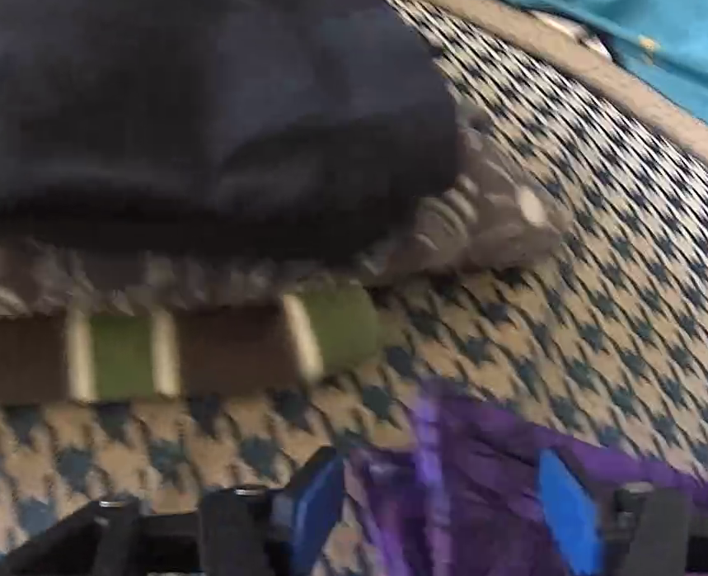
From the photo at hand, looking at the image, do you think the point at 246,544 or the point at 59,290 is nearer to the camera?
the point at 246,544

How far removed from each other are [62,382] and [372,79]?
0.13 m

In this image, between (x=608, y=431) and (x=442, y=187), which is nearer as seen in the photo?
(x=442, y=187)

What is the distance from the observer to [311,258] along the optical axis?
0.643 ft

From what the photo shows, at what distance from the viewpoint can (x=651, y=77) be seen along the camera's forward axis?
377mm

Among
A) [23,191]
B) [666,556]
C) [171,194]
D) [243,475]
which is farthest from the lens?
[243,475]

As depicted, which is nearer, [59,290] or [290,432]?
[59,290]

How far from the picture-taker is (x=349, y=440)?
0.20 metres

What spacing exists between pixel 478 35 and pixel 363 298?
0.26 metres

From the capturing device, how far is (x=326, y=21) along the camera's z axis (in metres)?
0.20

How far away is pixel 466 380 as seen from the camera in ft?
0.76

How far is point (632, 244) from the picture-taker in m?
0.30

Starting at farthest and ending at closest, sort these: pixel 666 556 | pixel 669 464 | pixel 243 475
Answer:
pixel 669 464 > pixel 243 475 > pixel 666 556

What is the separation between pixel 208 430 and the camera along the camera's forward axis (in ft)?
0.63

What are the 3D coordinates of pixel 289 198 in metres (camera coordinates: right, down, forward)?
(-0.018, -0.025, 0.173)

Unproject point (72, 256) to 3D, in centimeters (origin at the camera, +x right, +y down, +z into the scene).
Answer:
(-7.7, -0.9, 15.5)

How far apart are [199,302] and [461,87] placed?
0.733 ft

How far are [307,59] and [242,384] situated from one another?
0.10 meters

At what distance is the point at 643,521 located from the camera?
81 millimetres

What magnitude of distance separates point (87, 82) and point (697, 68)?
0.39 meters

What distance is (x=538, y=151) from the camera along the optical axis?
32.1 centimetres

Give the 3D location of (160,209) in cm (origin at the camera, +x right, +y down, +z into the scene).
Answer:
(-5.2, -2.1, 15.8)

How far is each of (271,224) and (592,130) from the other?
25.6cm
